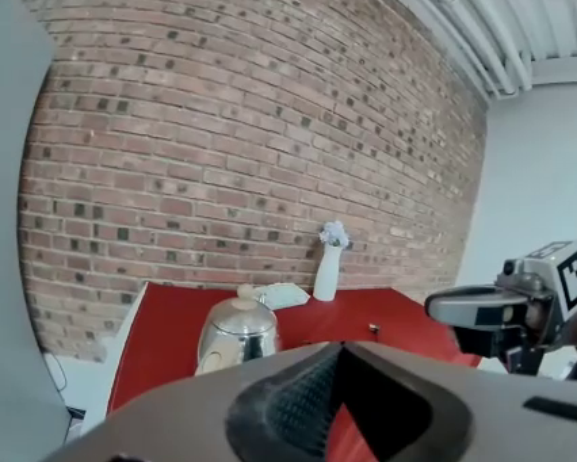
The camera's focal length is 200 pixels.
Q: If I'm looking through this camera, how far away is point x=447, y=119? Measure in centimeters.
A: 105 centimeters or so.
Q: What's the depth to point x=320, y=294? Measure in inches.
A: About 33 inches.
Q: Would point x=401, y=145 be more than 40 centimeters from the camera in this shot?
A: Yes.
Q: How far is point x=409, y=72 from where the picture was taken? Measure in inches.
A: Roughly 35 inches from the viewpoint.
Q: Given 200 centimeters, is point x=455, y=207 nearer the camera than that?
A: Yes.
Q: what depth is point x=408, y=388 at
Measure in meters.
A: Estimated at 0.05 meters.
